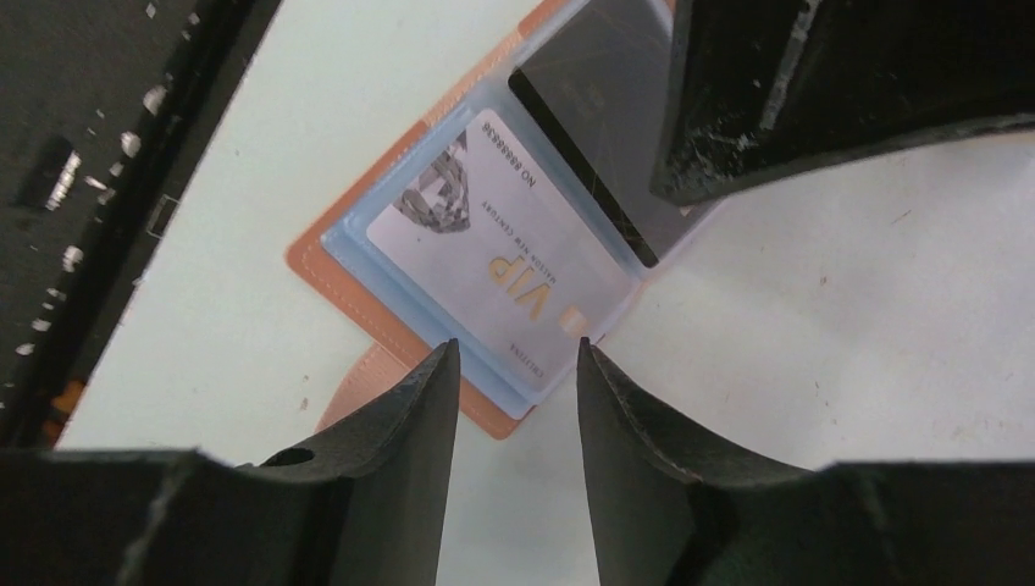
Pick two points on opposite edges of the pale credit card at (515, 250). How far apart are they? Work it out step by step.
True span ≈ 5.4 cm
Edge pixels: (451, 315), (565, 200)
Span in pixels = √((565 - 451)² + (315 - 200)²) = 162 px
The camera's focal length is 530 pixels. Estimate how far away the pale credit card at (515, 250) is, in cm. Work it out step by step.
Distance from the camera = focal length × true span / span in pixels = 530 × 5.4 / 162 = 17.7 cm
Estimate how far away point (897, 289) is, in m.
0.28
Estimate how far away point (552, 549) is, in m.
0.23
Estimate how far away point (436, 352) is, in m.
0.13
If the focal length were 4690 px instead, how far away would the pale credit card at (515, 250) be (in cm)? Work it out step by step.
Distance from the camera = focal length × true span / span in pixels = 4690 × 5.4 / 162 = 156.3 cm
